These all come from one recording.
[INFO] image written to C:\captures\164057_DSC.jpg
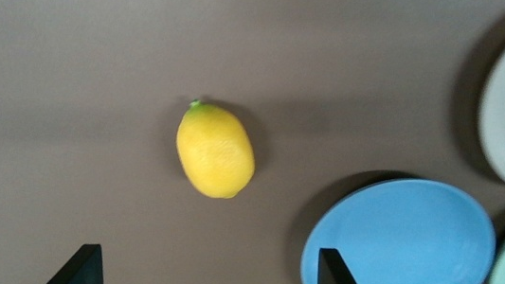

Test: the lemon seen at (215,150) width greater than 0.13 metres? no
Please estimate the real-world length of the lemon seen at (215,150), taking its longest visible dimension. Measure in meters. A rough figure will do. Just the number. 0.09
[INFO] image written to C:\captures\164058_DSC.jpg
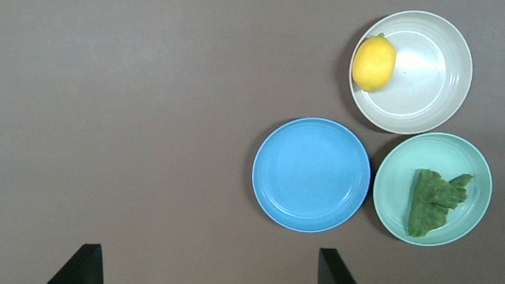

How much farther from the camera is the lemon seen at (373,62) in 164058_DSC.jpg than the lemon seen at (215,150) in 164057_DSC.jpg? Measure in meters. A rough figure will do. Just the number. 0.25
